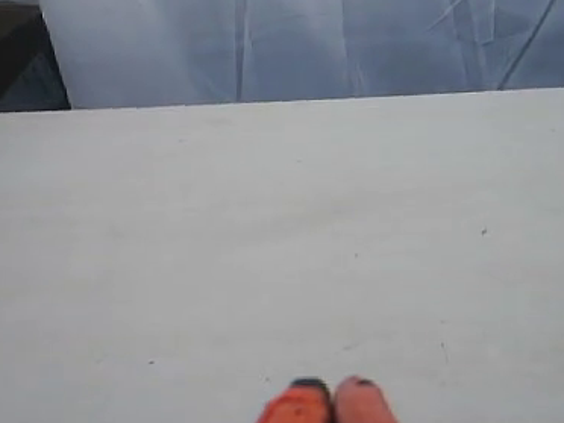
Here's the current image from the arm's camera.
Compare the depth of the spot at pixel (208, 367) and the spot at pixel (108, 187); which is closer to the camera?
spot at pixel (208, 367)

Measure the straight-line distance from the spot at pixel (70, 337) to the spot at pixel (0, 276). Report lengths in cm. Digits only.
9.0

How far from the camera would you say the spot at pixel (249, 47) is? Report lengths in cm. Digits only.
80.3

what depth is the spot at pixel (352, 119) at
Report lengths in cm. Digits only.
64.8

